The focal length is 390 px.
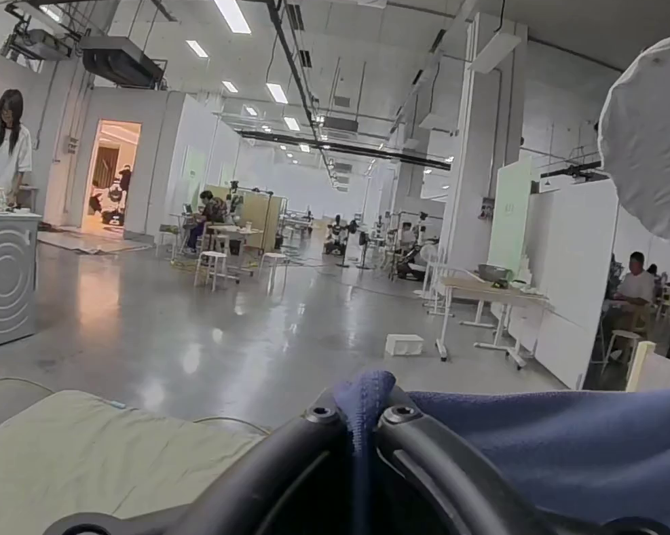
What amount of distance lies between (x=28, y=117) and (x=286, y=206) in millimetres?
5593

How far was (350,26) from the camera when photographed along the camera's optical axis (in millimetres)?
6637

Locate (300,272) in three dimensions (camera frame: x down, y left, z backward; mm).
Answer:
(91, 621, -6923)

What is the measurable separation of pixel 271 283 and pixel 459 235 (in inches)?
120.53

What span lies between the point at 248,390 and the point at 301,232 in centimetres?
549.5

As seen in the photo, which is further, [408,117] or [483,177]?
[408,117]

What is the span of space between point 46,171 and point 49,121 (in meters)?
0.972

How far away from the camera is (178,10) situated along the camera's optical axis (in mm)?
5983

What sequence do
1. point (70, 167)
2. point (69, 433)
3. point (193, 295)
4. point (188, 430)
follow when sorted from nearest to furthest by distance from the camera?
point (69, 433)
point (188, 430)
point (193, 295)
point (70, 167)

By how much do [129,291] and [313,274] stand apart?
3553 mm

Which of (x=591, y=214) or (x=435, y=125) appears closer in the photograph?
(x=591, y=214)

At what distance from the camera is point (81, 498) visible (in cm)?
65.1

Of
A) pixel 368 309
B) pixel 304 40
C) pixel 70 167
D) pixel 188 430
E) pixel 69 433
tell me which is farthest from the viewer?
pixel 304 40

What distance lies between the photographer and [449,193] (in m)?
6.326

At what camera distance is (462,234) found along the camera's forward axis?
596.5 cm

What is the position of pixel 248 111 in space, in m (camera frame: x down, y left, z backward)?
(-3.289, 1.888, -7.683)

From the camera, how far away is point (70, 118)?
5.994 m

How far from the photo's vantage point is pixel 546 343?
3311mm

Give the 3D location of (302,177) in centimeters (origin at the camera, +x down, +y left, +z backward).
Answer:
(-181.9, 67.4, -767.8)

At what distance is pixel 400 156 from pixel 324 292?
3555mm

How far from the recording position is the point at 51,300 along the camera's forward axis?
3087 millimetres

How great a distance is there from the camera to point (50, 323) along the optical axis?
8.476ft

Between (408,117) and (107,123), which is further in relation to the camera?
(408,117)
